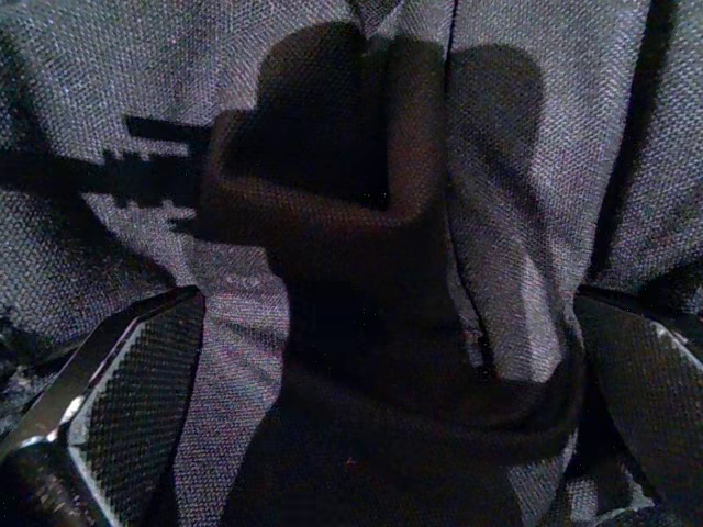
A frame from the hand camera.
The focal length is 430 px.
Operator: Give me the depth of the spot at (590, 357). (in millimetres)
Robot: Roughly 94 millimetres
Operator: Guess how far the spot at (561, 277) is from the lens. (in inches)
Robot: Roughly 3.6 inches
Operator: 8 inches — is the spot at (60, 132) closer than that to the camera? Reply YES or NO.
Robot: YES
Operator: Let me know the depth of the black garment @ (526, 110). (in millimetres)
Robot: Roughly 86 millimetres
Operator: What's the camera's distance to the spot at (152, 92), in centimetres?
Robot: Roughly 9.7 centimetres
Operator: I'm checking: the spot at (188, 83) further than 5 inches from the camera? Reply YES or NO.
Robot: NO
